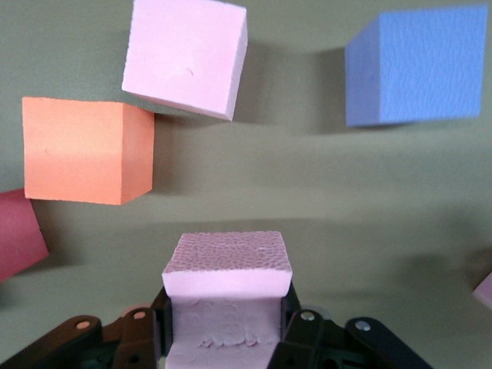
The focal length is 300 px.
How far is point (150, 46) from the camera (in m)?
0.168
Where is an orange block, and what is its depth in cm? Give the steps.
Location: (87, 150)
Edges: (83, 201), (89, 102)
Size in the image = √((89 − 83)² + (201 − 102)²) = 99 px
True size ≈ 6.0 cm
Depth = focal length × true size / size in the image = 300 × 6.0 / 99 = 18.2 cm
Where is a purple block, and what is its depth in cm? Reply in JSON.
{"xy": [415, 66], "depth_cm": 17.1}
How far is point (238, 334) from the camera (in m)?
0.134
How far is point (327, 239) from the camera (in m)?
0.248
